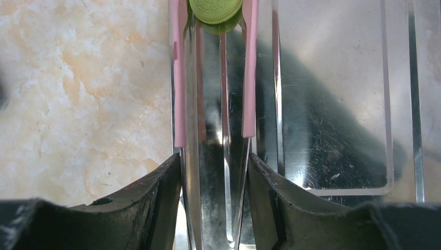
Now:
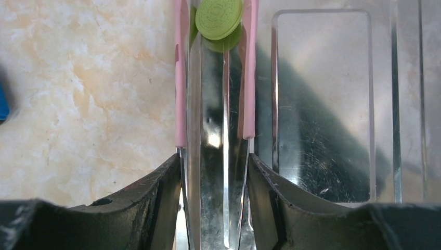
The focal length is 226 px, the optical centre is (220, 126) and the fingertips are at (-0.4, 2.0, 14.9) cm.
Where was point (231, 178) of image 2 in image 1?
[232, 166]
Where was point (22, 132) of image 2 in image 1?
[12, 124]
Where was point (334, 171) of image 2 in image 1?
[346, 154]
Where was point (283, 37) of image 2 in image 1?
[285, 11]
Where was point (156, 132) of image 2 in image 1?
[151, 118]
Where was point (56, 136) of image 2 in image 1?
[47, 127]
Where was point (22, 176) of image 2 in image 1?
[14, 169]
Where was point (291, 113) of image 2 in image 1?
[296, 92]
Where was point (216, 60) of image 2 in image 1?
[212, 44]
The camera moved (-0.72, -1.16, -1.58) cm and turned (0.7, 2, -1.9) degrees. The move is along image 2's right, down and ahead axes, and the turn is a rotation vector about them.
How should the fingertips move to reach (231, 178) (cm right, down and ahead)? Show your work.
In image 1: (232, 166)
Lens distortion: small
Corrected for the turn = (232, 166) rotated by (-0.7, -2, 1.9) degrees = (223, 169)
Disparity in y = 169 − 178 = -9 px, too small to triangulate
Estimated depth ≈ 20.2 cm
Right of the camera = (x − centre x) × depth / focal length = (231 − 220) × 20.2 / 226 = 1.0 cm
Down from the camera = (y − centre y) × depth / focal length = (178 − 126) × 20.2 / 226 = 4.6 cm
Offset = (right, down, depth) − fingertips = (1.0, 4.6, 20.2) − (-0.4, 2.0, 14.9) = (1.4, 2.6, 5.3) cm
Between the fingers? no
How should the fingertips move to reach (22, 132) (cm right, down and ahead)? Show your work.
In image 1: (12, 124)
Lens distortion: small
Corrected for the turn = (12, 124) rotated by (-0.7, -2, 1.9) degrees = (-3, 119)
Disparity in x = -3 − 22 = -25 px
Pixels from centre = -3 − 220 = -223 px
Depth = (focal length × move right − pixels from centre × move ahead) / disparity = (226 × (-0.72) − (-223) × (-1.58)) / (-25) = (-162.72 − 352.34) / (-25) = -515.06 / (-25) = 20.6 cm
Right of the camera ≈ -18.4 cm
Down from the camera ≈ 0.6 cm
Offset = (right, down, depth) − fingertips = (-18.4, 0.6, 20.6) − (-0.4, 2.0, 14.9) = (-18.0, -1.4, 5.7) cm
Between the fingers? no
